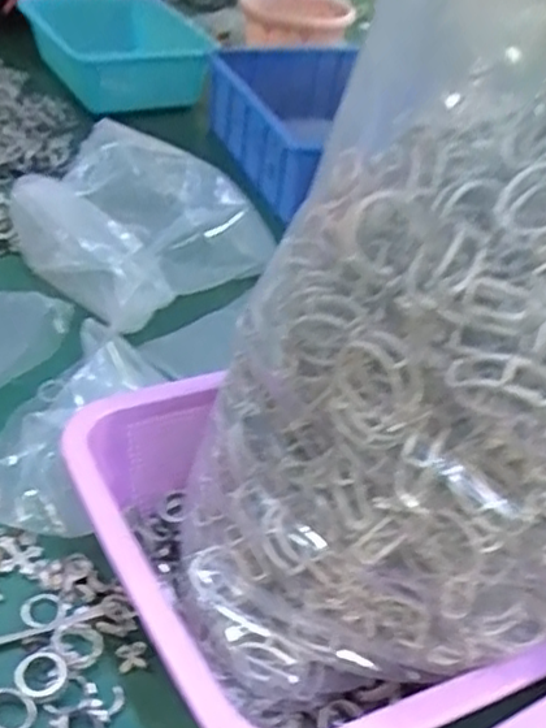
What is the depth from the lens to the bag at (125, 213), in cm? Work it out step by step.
Edges: (54, 288), (219, 169)
Physical size across the line of sight ≈ 16.7 cm
Size in pixels = √((219 - 54)² + (288 - 169)²) = 203 px
Focal length ≈ 790 px
Distance = focal length · physical size / size in pixels = 790 · 16.7 / 203 = 65.0 cm
